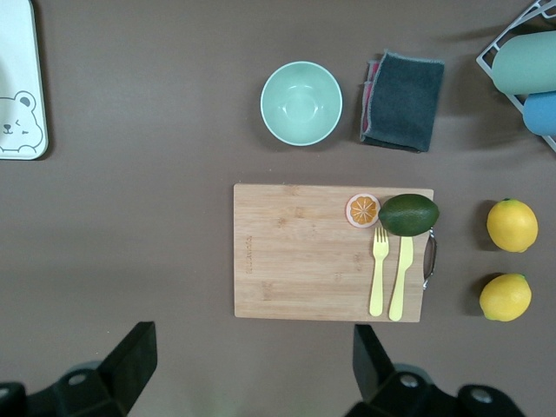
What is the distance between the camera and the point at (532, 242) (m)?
Maybe 0.522 m.
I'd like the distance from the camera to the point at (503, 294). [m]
The depth is 0.533 m.
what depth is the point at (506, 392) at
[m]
Depth: 0.624 m.
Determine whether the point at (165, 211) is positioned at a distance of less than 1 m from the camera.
yes
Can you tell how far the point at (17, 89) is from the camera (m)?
0.549 m or so.
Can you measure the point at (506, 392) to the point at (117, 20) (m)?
Just about 0.943 m.
